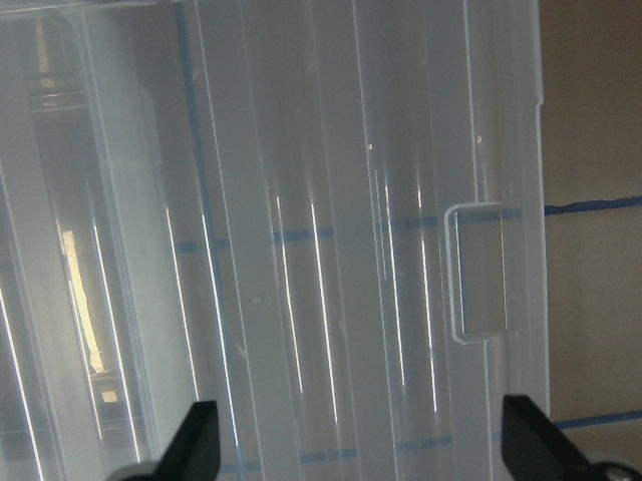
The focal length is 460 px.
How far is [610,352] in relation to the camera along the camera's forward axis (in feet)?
1.636

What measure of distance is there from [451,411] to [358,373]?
4.38 inches

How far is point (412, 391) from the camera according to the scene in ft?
1.605

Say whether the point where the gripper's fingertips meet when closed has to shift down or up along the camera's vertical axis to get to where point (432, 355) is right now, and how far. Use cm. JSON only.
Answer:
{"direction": "down", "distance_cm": 6.3}

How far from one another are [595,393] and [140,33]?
1.929 ft

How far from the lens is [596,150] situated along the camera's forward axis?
1.523 ft

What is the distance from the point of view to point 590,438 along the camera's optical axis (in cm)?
51.3

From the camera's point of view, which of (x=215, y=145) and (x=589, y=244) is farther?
(x=589, y=244)

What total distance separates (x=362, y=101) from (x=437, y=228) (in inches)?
5.72

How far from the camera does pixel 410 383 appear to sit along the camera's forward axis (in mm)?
487

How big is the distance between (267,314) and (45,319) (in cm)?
21.2

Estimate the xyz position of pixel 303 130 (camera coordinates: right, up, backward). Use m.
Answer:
(-0.022, 0.101, -0.440)

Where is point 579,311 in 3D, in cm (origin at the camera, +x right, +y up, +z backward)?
(26.6, -7.8, -48.9)

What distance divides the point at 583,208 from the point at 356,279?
242 mm

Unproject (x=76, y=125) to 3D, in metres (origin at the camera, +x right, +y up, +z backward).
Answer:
(-0.229, 0.102, -0.423)

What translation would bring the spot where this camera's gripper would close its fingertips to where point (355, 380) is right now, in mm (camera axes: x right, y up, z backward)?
(19, -89, -323)

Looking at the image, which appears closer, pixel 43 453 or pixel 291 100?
pixel 291 100

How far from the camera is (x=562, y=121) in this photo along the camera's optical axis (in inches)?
18.01

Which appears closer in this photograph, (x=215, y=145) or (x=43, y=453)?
(x=215, y=145)

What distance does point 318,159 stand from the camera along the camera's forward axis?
446 mm

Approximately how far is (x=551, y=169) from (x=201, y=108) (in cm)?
34.7

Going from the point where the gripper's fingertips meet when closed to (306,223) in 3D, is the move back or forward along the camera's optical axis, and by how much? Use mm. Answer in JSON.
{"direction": "forward", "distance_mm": 294}

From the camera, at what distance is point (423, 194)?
459 millimetres

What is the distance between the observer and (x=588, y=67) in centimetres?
45.1

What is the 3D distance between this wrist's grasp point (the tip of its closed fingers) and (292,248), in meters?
0.304
